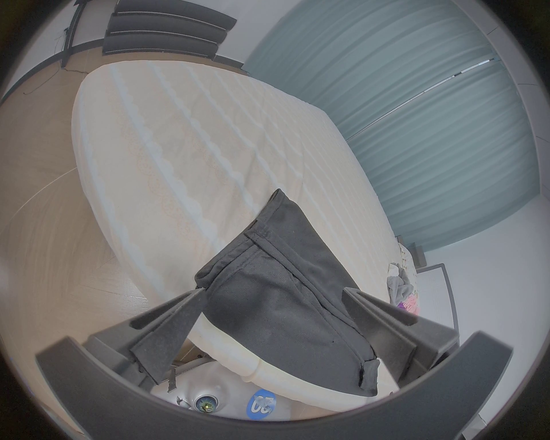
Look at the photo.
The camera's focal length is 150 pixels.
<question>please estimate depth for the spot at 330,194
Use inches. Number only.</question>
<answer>16.1</answer>
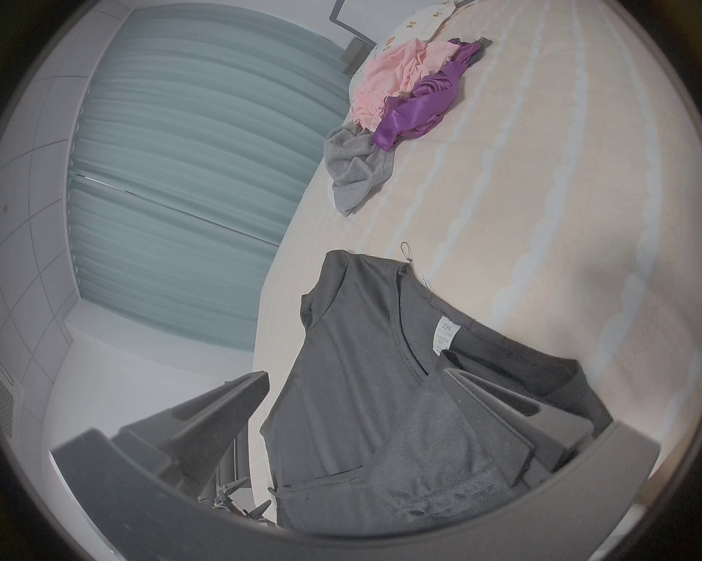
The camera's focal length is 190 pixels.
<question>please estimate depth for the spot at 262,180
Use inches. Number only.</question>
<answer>51.2</answer>
